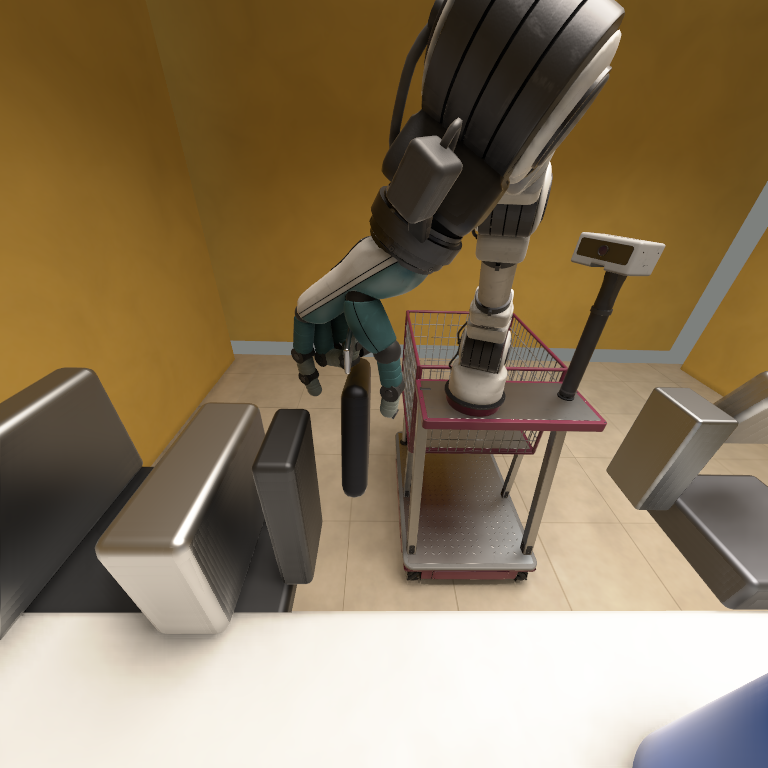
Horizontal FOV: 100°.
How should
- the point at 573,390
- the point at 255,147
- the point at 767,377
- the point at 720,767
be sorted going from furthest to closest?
the point at 255,147, the point at 573,390, the point at 767,377, the point at 720,767

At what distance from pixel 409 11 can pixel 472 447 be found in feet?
8.776

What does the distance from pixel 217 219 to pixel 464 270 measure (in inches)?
83.00

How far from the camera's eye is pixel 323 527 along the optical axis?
1.533 metres

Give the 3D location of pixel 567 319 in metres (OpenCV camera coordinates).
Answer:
(1.783, -0.627, 3.115)

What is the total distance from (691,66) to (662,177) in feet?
2.079

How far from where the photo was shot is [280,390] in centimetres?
248.5

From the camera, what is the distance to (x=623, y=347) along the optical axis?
3290 millimetres

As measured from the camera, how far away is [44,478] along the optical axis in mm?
288

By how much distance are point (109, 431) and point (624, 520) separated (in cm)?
207.5

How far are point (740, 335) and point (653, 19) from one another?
2.258m

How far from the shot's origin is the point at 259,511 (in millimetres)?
333

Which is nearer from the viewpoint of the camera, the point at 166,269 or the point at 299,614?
the point at 299,614

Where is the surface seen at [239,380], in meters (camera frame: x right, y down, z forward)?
(-1.165, -0.028, 2.584)

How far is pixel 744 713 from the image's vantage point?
0.151m

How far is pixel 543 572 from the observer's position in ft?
4.558

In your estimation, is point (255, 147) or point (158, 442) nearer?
point (158, 442)

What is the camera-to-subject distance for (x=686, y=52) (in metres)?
2.111

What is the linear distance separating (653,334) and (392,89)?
3.215 meters

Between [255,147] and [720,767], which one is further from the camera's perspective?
[255,147]

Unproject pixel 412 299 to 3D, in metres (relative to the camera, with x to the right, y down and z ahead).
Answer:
(0.265, -0.787, 2.987)

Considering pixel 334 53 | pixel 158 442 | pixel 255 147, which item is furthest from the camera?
pixel 255 147

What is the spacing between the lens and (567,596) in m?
1.312
